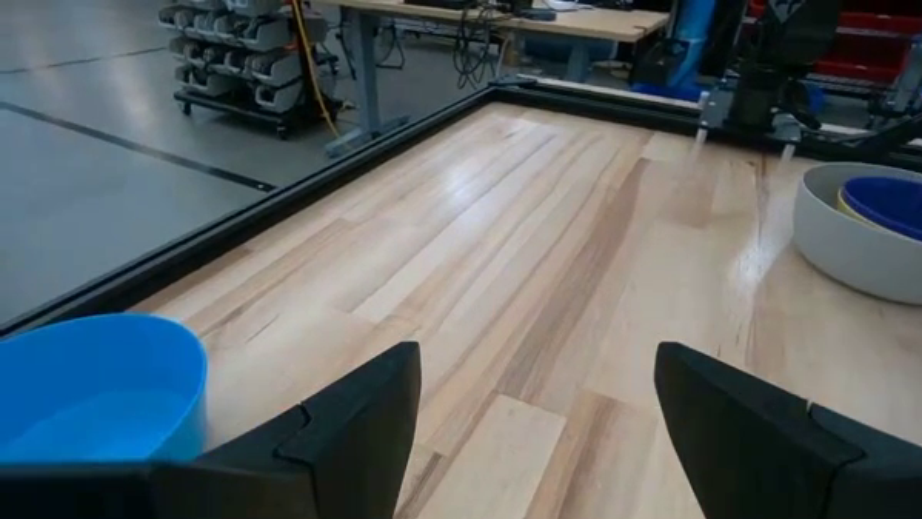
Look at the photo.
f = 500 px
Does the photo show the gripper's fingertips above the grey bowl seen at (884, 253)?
No.
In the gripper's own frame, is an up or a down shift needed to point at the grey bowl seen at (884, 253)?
It's down in the gripper's frame.
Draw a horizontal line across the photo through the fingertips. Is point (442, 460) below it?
Yes.
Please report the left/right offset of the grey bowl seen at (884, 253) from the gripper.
Roughly 11 inches to the right.
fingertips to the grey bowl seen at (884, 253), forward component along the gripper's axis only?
I'd say 10 inches.
